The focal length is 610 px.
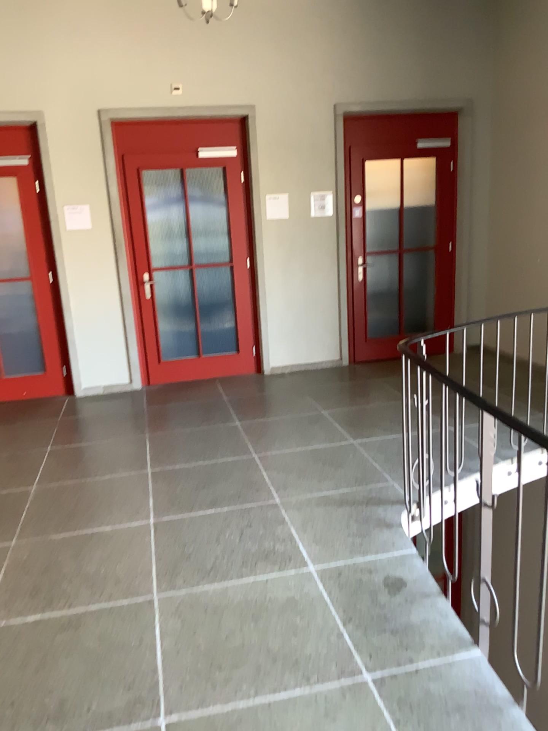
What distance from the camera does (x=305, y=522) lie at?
3.09 m

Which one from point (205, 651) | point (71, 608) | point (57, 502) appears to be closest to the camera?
point (205, 651)

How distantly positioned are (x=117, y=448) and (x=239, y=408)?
1.07 m

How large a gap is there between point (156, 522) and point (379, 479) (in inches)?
50.7

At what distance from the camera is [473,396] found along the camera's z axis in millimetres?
2260

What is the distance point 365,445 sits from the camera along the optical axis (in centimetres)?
403

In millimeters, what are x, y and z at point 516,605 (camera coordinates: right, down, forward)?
(769, 781, 1913)

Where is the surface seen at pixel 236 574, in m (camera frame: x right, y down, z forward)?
(-0.16, 0.96, 2.68)

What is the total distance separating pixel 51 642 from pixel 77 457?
190cm

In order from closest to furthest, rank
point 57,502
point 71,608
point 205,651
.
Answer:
point 205,651 → point 71,608 → point 57,502

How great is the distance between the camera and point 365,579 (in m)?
2.59

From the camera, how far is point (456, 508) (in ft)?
7.67

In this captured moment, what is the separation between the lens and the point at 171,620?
2393 millimetres

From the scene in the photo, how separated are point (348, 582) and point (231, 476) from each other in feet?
4.08

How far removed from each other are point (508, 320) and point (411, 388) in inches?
37.9

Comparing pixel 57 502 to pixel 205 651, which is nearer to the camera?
pixel 205 651

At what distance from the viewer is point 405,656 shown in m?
2.14

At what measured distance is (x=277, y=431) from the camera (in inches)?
171

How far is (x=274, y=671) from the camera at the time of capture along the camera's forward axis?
2.11 metres

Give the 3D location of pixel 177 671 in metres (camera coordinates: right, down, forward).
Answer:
(-0.33, 1.10, 2.12)

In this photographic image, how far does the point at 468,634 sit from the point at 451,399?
0.86 m
